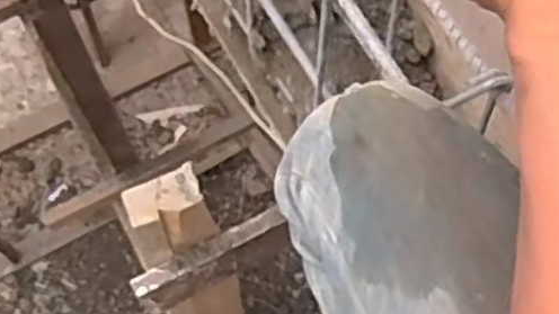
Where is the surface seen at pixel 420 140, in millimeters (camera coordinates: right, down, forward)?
(93, -11, 518)

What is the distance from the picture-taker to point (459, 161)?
509 mm

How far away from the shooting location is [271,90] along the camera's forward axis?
98.5 centimetres

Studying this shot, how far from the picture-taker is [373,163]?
51.2cm

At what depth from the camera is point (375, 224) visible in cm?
49.4

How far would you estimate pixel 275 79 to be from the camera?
967 mm

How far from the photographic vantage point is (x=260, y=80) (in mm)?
996

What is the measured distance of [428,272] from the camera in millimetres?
467

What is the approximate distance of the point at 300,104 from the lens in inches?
37.18

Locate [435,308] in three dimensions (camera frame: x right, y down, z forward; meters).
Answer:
(0.090, 0.088, 0.459)

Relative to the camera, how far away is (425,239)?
18.66 inches

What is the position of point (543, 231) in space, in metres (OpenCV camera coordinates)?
(0.117, 0.033, 0.349)
